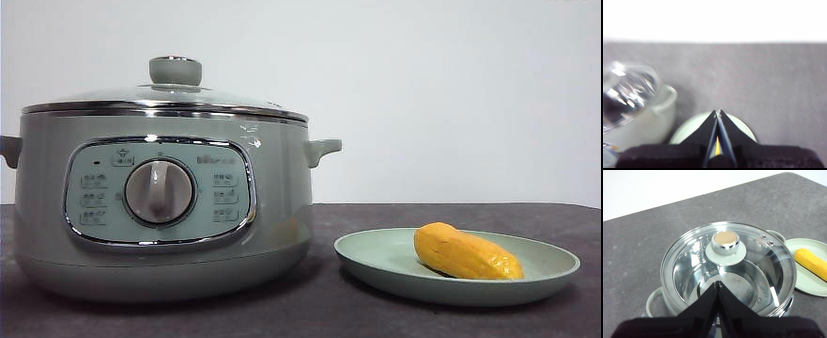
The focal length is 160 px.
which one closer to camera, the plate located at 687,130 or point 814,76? the plate located at 687,130
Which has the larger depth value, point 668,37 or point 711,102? point 668,37
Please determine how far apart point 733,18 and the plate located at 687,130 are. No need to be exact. ~54 cm
